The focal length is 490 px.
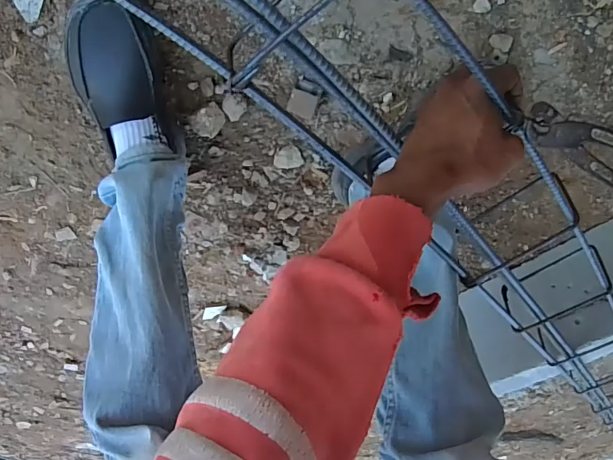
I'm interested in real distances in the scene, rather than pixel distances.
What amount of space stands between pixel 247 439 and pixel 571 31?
0.607 m

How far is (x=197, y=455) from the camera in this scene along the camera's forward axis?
19.0cm

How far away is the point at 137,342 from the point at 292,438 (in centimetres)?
26.9

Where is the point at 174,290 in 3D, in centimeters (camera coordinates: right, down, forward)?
(-13.1, 5.8, 47.4)

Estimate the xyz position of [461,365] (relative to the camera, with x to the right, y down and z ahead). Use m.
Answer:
(0.146, 0.123, 0.431)

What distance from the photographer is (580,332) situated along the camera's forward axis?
0.715 m

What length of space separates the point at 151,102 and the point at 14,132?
231 mm

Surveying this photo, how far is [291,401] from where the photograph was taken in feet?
0.697

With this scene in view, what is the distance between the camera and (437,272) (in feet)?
1.645

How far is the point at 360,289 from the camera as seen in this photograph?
0.264 metres

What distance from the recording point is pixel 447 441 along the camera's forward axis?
39.8 cm

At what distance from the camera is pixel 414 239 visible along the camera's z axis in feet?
0.952

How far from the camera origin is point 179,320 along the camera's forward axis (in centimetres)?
46.0

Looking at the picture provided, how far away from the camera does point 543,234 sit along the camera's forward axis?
31.63 inches

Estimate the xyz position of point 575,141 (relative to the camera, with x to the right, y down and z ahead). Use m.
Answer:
(0.203, -0.075, 0.333)
